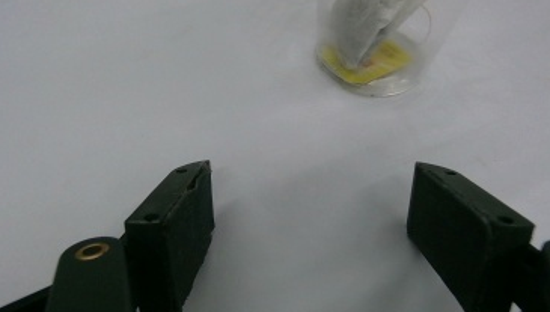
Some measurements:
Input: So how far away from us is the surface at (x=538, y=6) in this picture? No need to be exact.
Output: 167 mm
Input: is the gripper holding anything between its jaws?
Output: no, there's nothing between the jaws.
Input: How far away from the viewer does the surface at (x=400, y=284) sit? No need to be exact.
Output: 97 mm
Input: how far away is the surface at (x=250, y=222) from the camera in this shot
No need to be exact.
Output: 108 mm
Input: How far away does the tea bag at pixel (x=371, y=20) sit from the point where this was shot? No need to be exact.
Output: 115 mm
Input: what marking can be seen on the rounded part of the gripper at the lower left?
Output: it has a brass-colored ring around a hole.
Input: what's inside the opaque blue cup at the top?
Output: the cup is actually clear, with something yellow and whitish-grey inside
